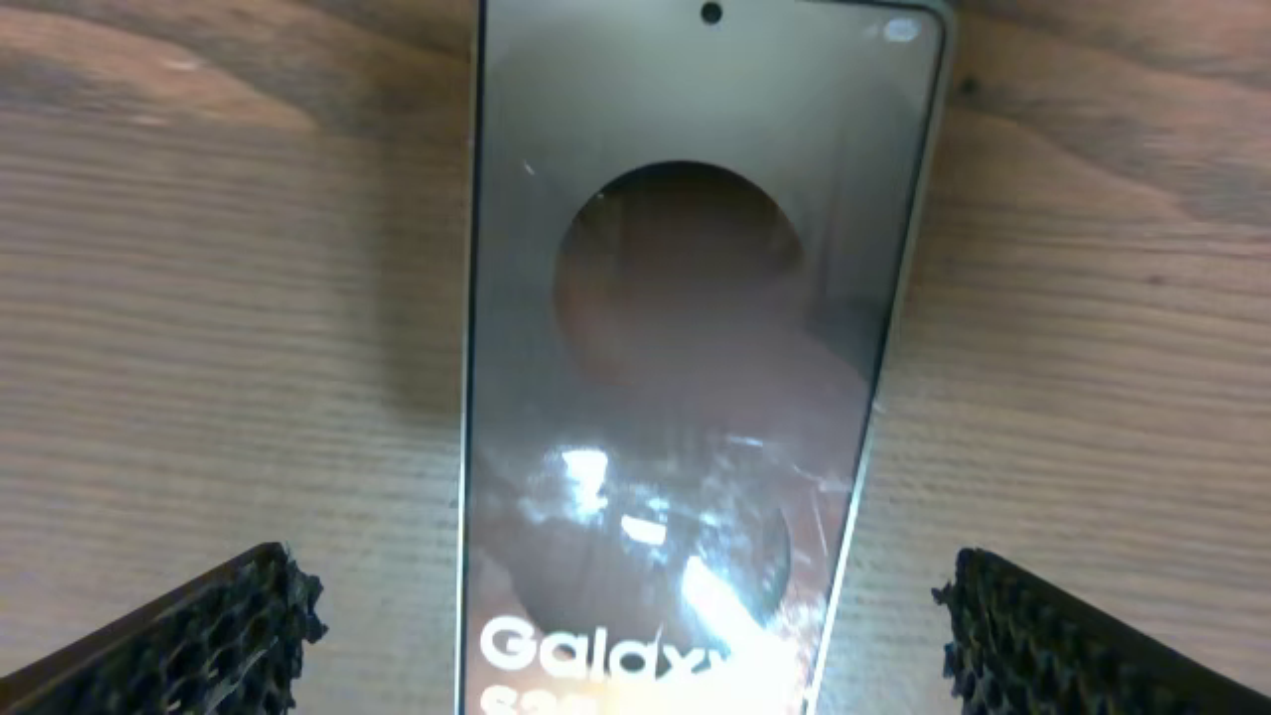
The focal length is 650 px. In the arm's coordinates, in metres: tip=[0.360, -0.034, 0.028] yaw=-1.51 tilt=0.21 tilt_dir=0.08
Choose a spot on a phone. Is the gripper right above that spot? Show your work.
Phone: at (676, 358)
Spot straight below the gripper: (636, 491)
Gap right in the image ≈ 0.007 m
Gap up in the image ≈ 0.028 m
Image right, in the arm's axes = (cos(yaw), sin(yaw)) = (cos(-1.51), sin(-1.51)) = (0.061, -0.998)
Image up, in the arm's axes = (-sin(yaw), cos(yaw)) = (0.998, 0.061)
Move = gap right * image right + gap up * image up = 0.007 * (0.061, -0.998) + 0.028 * (0.998, 0.061) = (0.028, -0.005) m
Goal = tip + move = (0.360, -0.034) + (0.028, -0.005) = (0.388, -0.039) m
Distance to move = sqrt(0.028^2 + (-0.005)^2) = 0.028 m
Lined up (within 0.02 m)? 0.028 >= 0.02, so no
